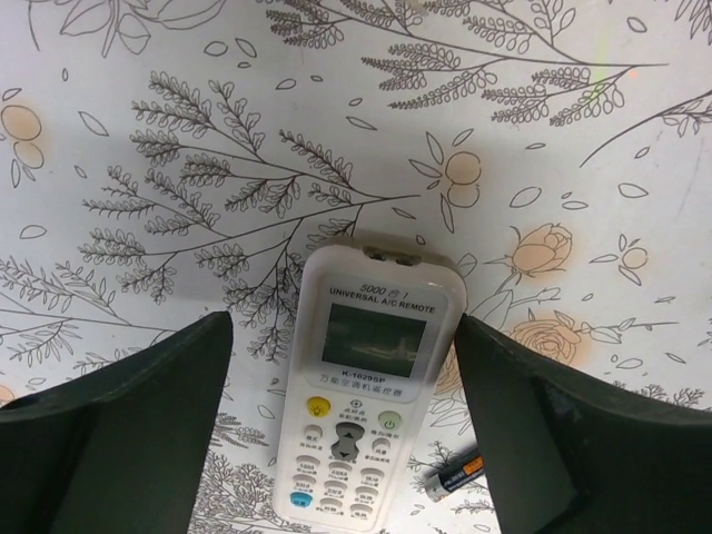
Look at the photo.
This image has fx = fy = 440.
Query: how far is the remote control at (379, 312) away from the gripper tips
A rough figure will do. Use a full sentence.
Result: From the fingertips, the distance to the remote control at (379, 312) comes to 2 cm.
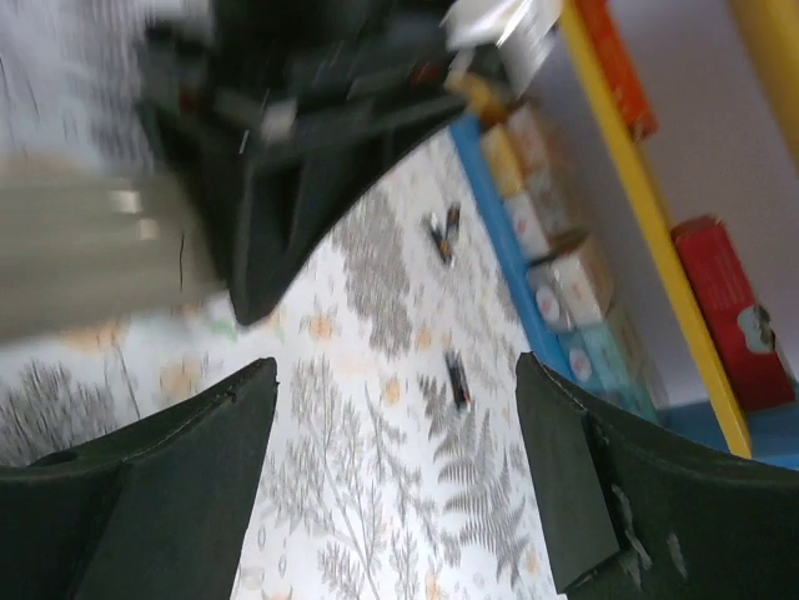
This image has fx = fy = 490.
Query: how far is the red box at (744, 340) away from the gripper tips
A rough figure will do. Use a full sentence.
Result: From the fingertips, the distance to the red box at (744, 340) comes to 44 cm.
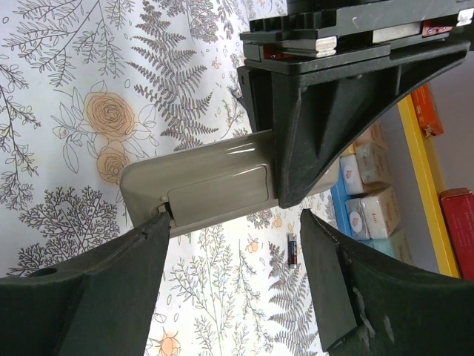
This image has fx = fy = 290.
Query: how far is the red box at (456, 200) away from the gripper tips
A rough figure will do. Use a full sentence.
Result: From the fingertips, the distance to the red box at (456, 200) comes to 43 cm.
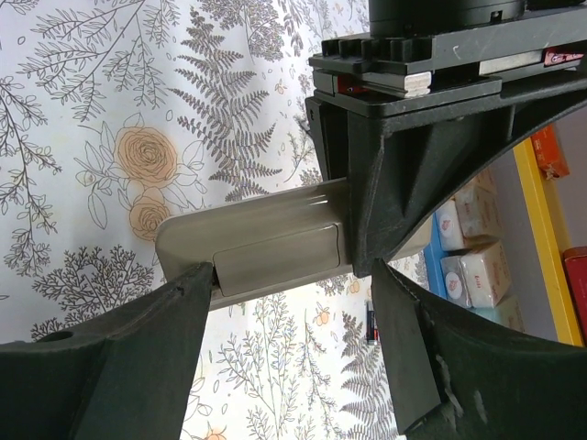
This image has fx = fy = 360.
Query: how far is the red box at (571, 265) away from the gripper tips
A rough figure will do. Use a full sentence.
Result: From the fingertips, the distance to the red box at (571, 265) comes to 43 cm.
